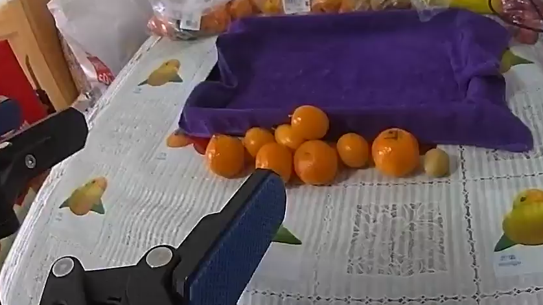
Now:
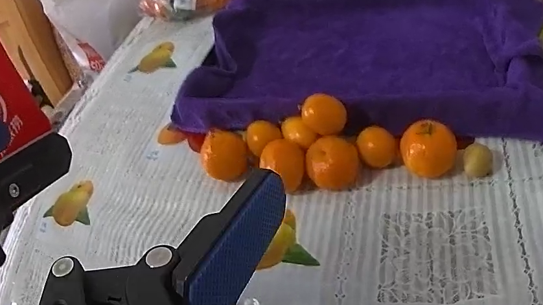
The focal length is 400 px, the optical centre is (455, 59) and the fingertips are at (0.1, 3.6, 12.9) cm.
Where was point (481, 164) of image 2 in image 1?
[439, 166]
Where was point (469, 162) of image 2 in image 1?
[429, 164]
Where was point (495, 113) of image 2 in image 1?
[453, 124]
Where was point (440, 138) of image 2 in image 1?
[404, 142]
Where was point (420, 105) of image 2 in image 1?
[390, 116]
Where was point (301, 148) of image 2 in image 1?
[290, 150]
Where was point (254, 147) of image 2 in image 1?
[251, 149]
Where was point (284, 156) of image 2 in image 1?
[275, 156]
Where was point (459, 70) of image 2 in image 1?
[428, 88]
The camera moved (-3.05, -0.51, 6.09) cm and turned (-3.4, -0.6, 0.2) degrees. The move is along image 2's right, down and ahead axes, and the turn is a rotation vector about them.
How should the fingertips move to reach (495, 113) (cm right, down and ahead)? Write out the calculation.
Match in image 1: (453, 124)
Lens distortion: small
With the camera's turn undone = (453, 124) rotated by (3.4, 0.6, -0.2) degrees = (457, 100)
Disparity in x = 457 - 495 = -38 px
Pixels from centre = 457 - 455 = 2 px
Depth = (focal length * move right - pixels from centre * move ahead) / disparity = (400 * (-3.05) - 2 * 6.09) / (-38) = (-1220 - 12.18) / (-38) = -1232.18 / (-38) = 32.4 cm
Right of the camera = (x - centre x) * depth / focal length = (495 - 455) * 32.4 / 400 = 3.2 cm
Down from the camera = (y - centre y) * depth / focal length = (113 - 59) * 32.4 / 400 = 4.4 cm
Offset = (right, down, depth) - fingertips = (3.2, 4.4, 32.4) - (0.1, 3.6, 12.9) = (3.1, 0.8, 19.5) cm
Between the fingers? no
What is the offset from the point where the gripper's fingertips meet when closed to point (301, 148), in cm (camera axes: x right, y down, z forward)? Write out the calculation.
Match in image 1: (290, 150)
Lens distortion: too large to triangulate
Depth ~ 29.3 cm
Right of the camera ~ -12.2 cm
Down from the camera ~ 7.1 cm
Offset = (right, down, depth) - fingertips = (-12.2, 7.1, 29.3) - (0.1, 3.6, 12.9) = (-12.3, 3.5, 16.4) cm
Between the fingers? no
